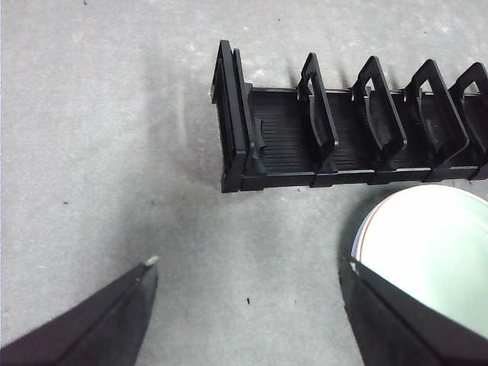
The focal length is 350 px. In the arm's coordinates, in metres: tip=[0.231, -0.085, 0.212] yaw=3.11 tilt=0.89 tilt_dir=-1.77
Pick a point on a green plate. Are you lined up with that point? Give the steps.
Green plate: pixel (427, 252)
Spot straight below the gripper: (205, 330)
Offset right in the image ≈ 0.222 m
Offset up in the image ≈ 0.078 m
Image right, in the arm's axes = (cos(yaw), sin(yaw)) = (cos(3.11), sin(3.11)) = (-1.000, 0.032)
Image up, in the arm's axes = (-sin(yaw), cos(yaw)) = (-0.032, -1.000)
Move = offset right · image right + offset up · image up = 0.222 · (-1.000, 0.032) + 0.078 · (-0.032, -1.000) = (-0.224, -0.071) m
Goal = tip + move = (0.231, -0.085) + (-0.224, -0.071) = (0.007, -0.156) m
Distance to move = √((-0.224)² + (-0.071)²) = 0.235 m
Lined up (within 0.02 m)? 0.235 ≥ 0.02, so no
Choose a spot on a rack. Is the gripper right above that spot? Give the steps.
Rack: pixel (282, 137)
Spot straight below the gripper: (205, 330)
Offset right in the image ≈ 0.070 m
Offset up in the image ≈ 0.192 m
Image right, in the arm's axes = (cos(yaw), sin(yaw)) = (cos(3.11), sin(3.11)) = (-1.000, 0.032)
Image up, in the arm's axes = (-sin(yaw), cos(yaw)) = (-0.032, -1.000)
Move = offset right · image right + offset up · image up = 0.070 · (-1.000, 0.032) + 0.192 · (-0.032, -1.000) = (-0.076, -0.190) m
Goal = tip + move = (0.231, -0.085) + (-0.076, -0.190) = (0.155, -0.275) m
Distance to move = √((-0.076)² + (-0.190)²) = 0.205 m
Lined up (within 0.02 m)? 0.205 ≥ 0.02, so no
